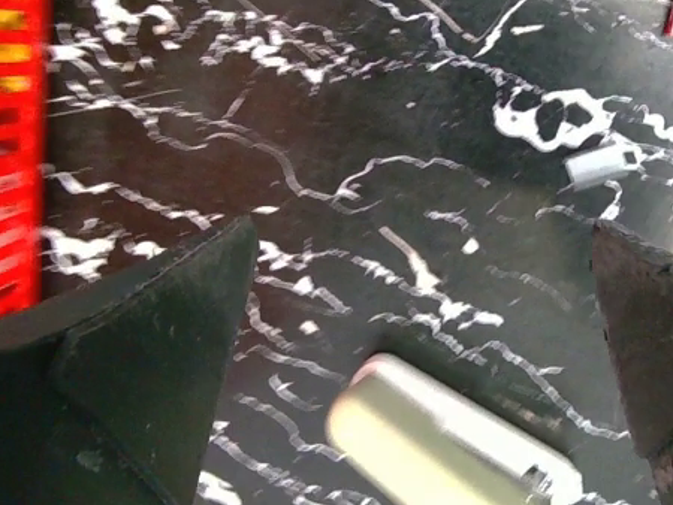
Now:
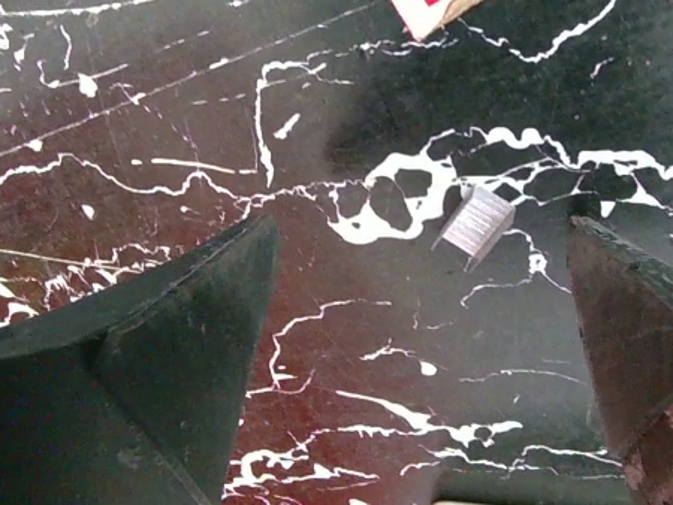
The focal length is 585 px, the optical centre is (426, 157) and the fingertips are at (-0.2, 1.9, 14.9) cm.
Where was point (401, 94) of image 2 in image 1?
[620, 58]
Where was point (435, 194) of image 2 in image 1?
[584, 131]
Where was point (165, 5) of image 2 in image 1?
out of view
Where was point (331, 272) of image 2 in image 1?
[464, 139]
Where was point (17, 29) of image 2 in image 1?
out of view
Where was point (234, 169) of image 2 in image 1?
[461, 29]
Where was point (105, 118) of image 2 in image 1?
out of view
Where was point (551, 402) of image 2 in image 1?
[539, 314]
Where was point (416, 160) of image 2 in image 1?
[592, 103]
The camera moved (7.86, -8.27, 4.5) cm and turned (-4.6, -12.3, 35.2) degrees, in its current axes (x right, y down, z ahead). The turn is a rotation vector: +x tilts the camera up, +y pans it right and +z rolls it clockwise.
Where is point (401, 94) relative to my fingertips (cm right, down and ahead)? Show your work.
Match in image 1: (620, 58)
Lens distortion: small
Corrected for the turn = (620, 58) rotated by (4.6, 12.3, -35.2) degrees = (648, -144)
Disparity in x = 648 - 401 = 247 px
Pixels from centre = 648 - 426 = 222 px
Depth = (focal length · move right - pixels from centre · move ahead) / disparity = (585 · 7.86 - 222 · 4.5) / 247 = (4598.1 - 999) / 247 = 3599.1 / 247 = 14.6 cm
Right of the camera = (x - centre x) · depth / focal length = (401 - 426) · 14.6 / 585 = -0.6 cm
Down from the camera = (y - centre y) · depth / focal length = (94 - 157) · 14.6 / 585 = -1.6 cm
From the fingertips = (right, down, depth) - fingertips = (-0.6, -1.6, 14.6) - (-0.2, 1.9, 14.9) = (-0.4, -3.5, -0.3) cm
Would the fingertips close on that exact spot? no
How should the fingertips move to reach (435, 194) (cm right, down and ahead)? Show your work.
Match in image 1: (584, 131)
Lens distortion: small
Corrected for the turn = (584, 131) rotated by (4.6, 12.3, -35.2) degrees = (660, -52)
Disparity in y = -52 - 194 = -246 px
Pixels from centre = -52 - 157 = -209 px
Depth = (focal length · move down - pixels from centre · move ahead) / disparity = (585 · (-8.27) - (-209) · 4.5) / (-246) = (-4837.95 - (-940.5)) / (-246) = -3897.45 / (-246) = 15.8 cm
Right of the camera = (x - centre x) · depth / focal length = (435 - 426) · 15.8 / 585 = 0.2 cm
Down from the camera = (y - centre y) · depth / focal length = (194 - 157) · 15.8 / 585 = 1.0 cm
From the fingertips = (right, down, depth) - fingertips = (0.2, 1.0, 15.8) - (-0.2, 1.9, 14.9) = (0.4, -0.9, 0.9) cm
Would the fingertips close on that exact spot? maybe
